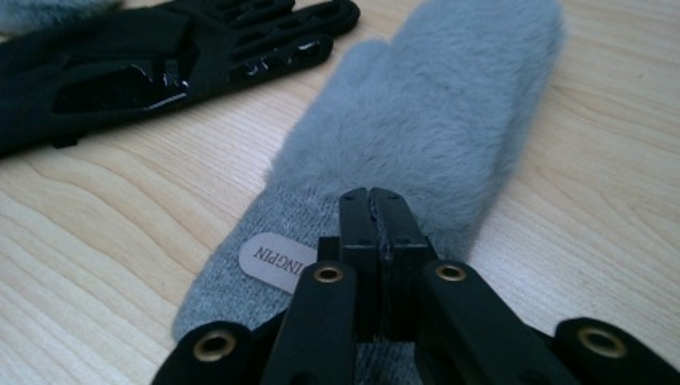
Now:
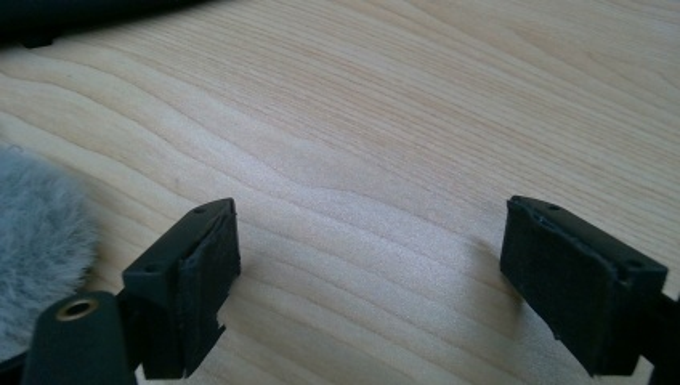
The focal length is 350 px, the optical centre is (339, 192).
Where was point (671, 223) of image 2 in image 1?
hidden
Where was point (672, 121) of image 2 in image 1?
[604, 244]
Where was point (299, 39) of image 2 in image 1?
[278, 144]
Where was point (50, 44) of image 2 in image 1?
[75, 144]
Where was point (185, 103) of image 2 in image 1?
[176, 208]
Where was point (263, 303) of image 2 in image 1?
out of view
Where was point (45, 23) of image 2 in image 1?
[72, 132]
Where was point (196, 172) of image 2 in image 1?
[179, 277]
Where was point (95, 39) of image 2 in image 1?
[111, 140]
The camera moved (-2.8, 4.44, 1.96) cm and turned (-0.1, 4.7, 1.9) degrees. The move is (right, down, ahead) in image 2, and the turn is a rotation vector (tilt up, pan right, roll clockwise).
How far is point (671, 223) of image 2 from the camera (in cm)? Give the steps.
Match in image 1: hidden, so can't triangulate
Estimated depth ≈ 11.0 cm
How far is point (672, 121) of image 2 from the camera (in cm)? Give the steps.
Match in image 1: (604, 244)
Lens distortion: small
Corrected for the turn = (604, 244) rotated by (0.1, -4.7, -1.9) degrees = (563, 233)
Disparity in y = 233 - 121 = 112 px
Pixels from centre = 233 - 192 = 41 px
Depth = (focal length × move down - pixels from centre × move ahead) / disparity = (350 × 4.44 - 41 × 1.96) / 112 = (1554 - 80.36) / 112 = 1473.64 / 112 = 13.2 cm
